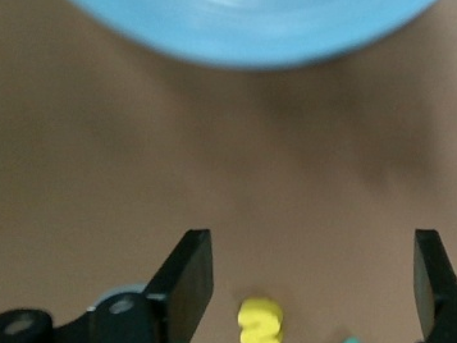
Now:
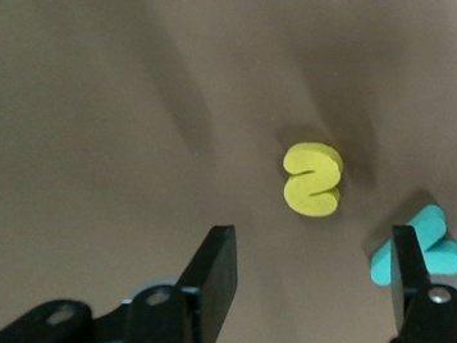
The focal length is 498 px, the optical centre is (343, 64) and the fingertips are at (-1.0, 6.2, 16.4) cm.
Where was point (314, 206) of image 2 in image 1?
out of view
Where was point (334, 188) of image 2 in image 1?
[276, 335]
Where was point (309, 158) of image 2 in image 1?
[256, 314]
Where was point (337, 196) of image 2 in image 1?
[279, 341]
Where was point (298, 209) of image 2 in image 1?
out of view
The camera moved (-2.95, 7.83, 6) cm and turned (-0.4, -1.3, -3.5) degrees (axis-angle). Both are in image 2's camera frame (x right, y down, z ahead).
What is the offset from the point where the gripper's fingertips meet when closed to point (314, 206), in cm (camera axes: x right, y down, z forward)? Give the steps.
Same point in image 1: out of view, so can't triangulate
Depth by eye ≈ 16.8 cm
Right of the camera = (x - centre x) · depth / focal length = (314 - 343) · 16.8 / 498 = -1.0 cm
Down from the camera = (y - centre y) · depth / focal length = (206 - 64) · 16.8 / 498 = 4.8 cm
Offset = (right, down, depth) - fingertips = (-1.0, 4.8, 16.8) - (-1.0, 6.2, 16.4) = (0.0, -1.4, 0.4) cm
Between the fingers? maybe
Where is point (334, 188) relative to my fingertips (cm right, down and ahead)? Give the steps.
Same point in image 1: (276, 335)
Lens distortion: small
Corrected for the turn = (276, 335) rotated by (0.4, 1.3, 3.5) degrees = (272, 325)
Shift in y = 325 - 188 = 137 px
Pixels from centre = 325 - 64 = 261 px
Depth = (focal length · move down - pixels from centre · move ahead) / shift = (498 · 7.83 - 261 · 6) / 137 = (3899.34 - 1566) / 137 = 2333.34 / 137 = 17.0 cm
Right of the camera = (x - centre x) · depth / focal length = (334 - 343) · 17.0 / 498 = -0.3 cm
Down from the camera = (y - centre y) · depth / focal length = (188 - 64) · 17.0 / 498 = 4.2 cm
Offset = (right, down, depth) - fingertips = (-0.3, 4.2, 17.0) - (-1.0, 6.2, 16.4) = (0.7, -2.0, 0.6) cm
Between the fingers? no
